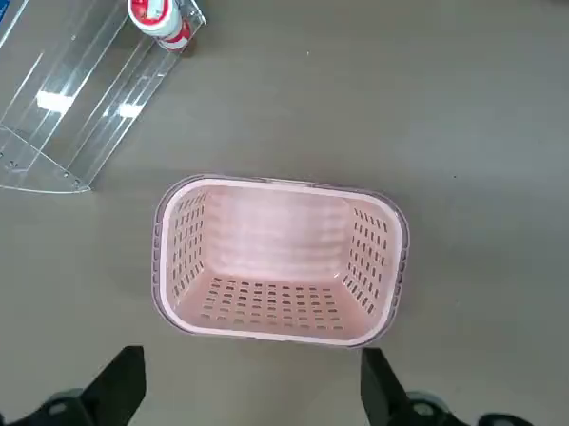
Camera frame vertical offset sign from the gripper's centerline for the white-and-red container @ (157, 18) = up
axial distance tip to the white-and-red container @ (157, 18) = 30.4 cm
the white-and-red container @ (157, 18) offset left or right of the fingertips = left by 13.4 cm
